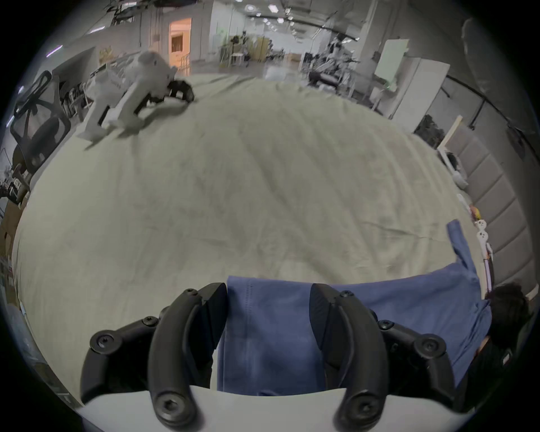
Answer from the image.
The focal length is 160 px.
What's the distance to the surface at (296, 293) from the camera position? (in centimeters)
Depth: 12.0 cm.
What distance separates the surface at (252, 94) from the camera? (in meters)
Roughly 0.371 m from the viewpoint.
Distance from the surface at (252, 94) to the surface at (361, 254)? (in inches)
~18.7 in
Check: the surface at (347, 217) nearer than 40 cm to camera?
yes
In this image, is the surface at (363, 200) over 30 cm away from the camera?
no
